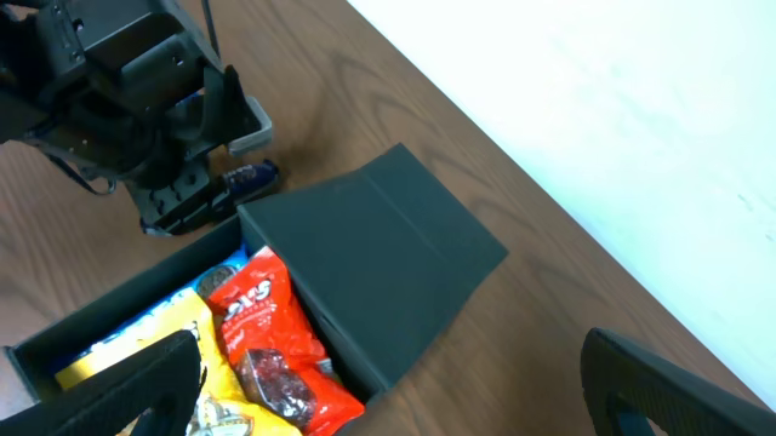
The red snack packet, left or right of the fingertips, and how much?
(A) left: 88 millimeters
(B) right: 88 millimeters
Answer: A
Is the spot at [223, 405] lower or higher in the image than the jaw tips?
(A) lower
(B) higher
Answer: A
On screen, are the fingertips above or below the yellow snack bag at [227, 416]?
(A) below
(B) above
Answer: B
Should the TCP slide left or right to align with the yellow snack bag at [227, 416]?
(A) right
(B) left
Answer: B
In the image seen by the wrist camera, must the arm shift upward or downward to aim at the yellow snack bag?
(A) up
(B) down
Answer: B
